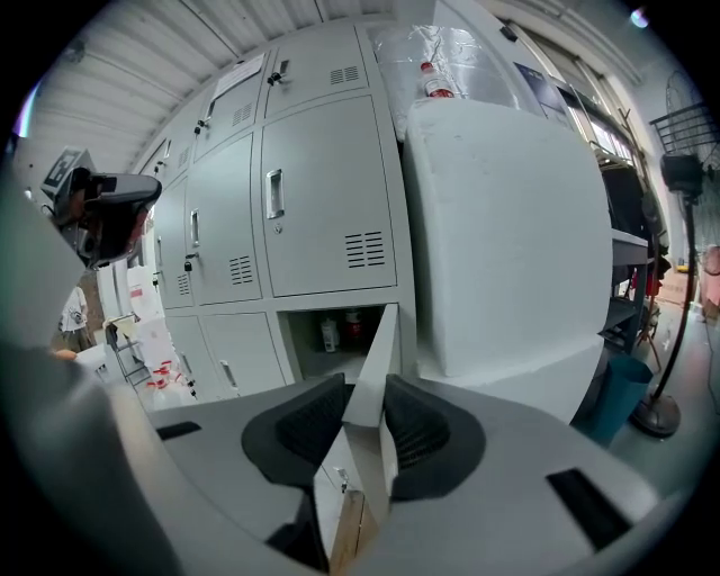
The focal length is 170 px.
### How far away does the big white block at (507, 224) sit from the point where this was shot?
21.3 centimetres

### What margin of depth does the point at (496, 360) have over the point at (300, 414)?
19.6 centimetres

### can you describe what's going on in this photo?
a fisheye view from a gripper shows its two dark-padded fingers at an open locker door, with a bank of grey metal lockers ahead and a big white block-like shape beside them.

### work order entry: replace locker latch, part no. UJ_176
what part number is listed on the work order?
UJ_176

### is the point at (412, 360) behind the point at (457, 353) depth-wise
Yes

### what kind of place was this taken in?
it's an indoor room that looks like a workshop or storage area, with a ribbed white ceiling.

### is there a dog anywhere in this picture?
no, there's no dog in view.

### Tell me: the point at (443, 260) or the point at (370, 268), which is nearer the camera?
The point at (443, 260)

